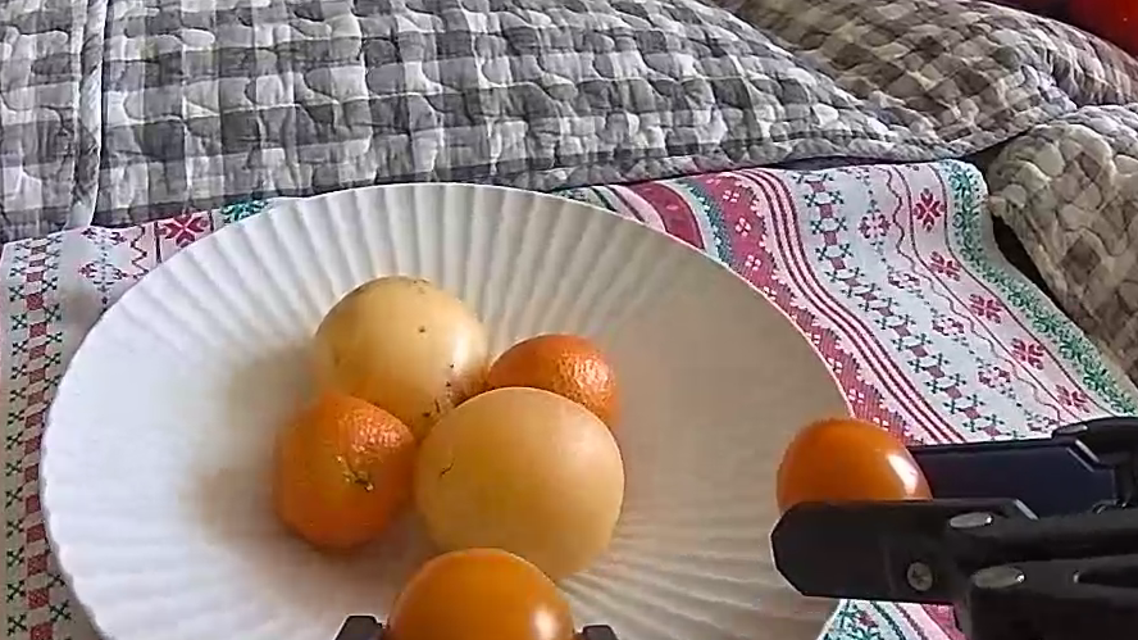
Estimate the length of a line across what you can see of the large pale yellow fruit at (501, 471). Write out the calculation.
Actual span ≈ 4.9 cm
Endpoints: (420, 450), (622, 503)
Span in pixels = √((622 - 420)² + (503 - 450)²) = 209 px
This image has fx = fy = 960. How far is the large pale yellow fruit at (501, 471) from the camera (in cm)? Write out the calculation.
Distance from the camera = focal length × actual span / span in pixels = 960 × 4.9 / 209 = 22.5 cm
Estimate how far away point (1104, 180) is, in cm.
36.6
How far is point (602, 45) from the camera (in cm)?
39.8
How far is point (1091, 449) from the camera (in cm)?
16.1
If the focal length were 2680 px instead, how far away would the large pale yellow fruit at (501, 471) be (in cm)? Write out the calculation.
Distance from the camera = focal length × actual span / span in pixels = 2680 × 4.9 / 209 = 62.8 cm
